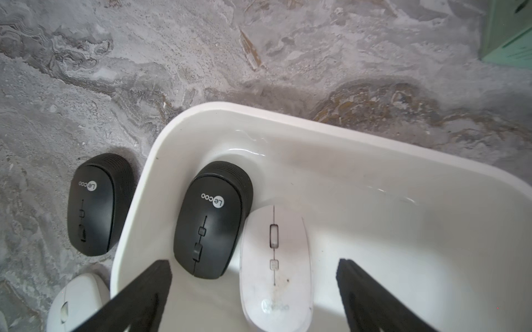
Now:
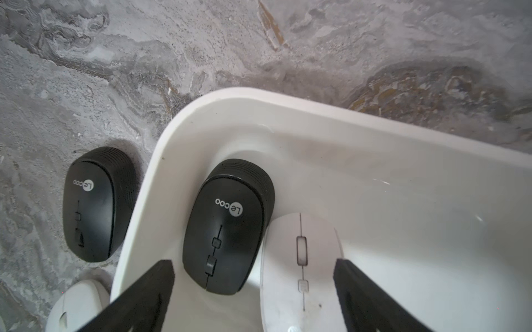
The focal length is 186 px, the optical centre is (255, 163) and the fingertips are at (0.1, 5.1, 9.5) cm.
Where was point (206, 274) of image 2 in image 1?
[193, 260]
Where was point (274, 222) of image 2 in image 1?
[252, 213]
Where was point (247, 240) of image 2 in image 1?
[228, 229]
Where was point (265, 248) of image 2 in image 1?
[244, 236]
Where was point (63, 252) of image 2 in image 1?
[65, 250]
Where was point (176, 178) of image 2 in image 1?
[168, 176]
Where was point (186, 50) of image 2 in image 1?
[179, 70]
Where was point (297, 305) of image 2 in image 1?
[268, 281]
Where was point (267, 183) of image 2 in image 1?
[245, 180]
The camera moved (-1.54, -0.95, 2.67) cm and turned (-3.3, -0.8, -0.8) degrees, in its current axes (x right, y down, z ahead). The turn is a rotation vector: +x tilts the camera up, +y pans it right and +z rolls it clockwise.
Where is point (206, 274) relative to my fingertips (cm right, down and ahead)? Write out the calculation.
Match in image 1: (193, 260)
Lens distortion: small
With the camera's turn undone = (193, 260) rotated by (3.3, 0.8, 0.8) degrees = (196, 246)
Shift in y = 246 − 274 = -28 px
Pixels from centre = 246 − 163 = 83 px
Depth = (focal length × move down − pixels from centre × move ahead) / shift = (186 × (-0.95) − 83 × 2.67) / (-28) = (-176.7 − 221.61) / (-28) = -398.31 / (-28) = 14.2 cm
Right of the camera ≈ -3.7 cm
Down from the camera ≈ 7.9 cm
Offset = (right, down, depth) − fingertips = (-3.7, 7.9, 14.2) − (0.1, 5.1, 9.5) = (-3.8, 2.8, 4.7) cm
Between the fingers? no
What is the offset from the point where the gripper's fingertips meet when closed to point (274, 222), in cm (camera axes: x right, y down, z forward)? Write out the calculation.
Match in image 1: (252, 213)
Lens distortion: small
With the camera's turn undone = (252, 213) rotated by (3.3, 0.8, 0.8) degrees = (254, 202)
Shift in x = 254 − 274 = -20 px
Pixels from centre = 254 − 255 = -1 px
Depth = (focal length × move right − pixels from centre × move ahead) / shift = (186 × (-1.54) − (-1) × 2.67) / (-20) = (-286.44 − (-2.67)) / (-20) = -283.77 / (-20) = 14.2 cm
Right of the camera ≈ 1.4 cm
Down from the camera ≈ 4.2 cm
Offset = (right, down, depth) − fingertips = (1.4, 4.2, 14.2) − (0.1, 5.1, 9.5) = (1.3, -0.9, 4.7) cm
Between the fingers? no
